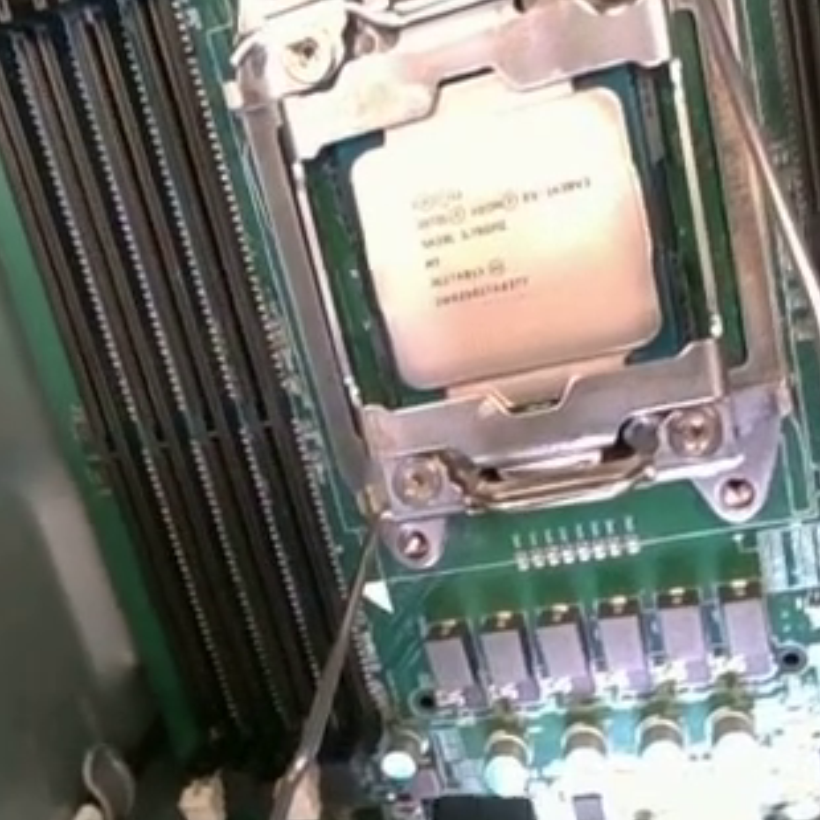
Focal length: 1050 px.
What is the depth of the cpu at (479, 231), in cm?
15.8
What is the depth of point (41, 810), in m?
0.185
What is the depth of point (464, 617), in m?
0.190
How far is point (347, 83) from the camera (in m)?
0.156
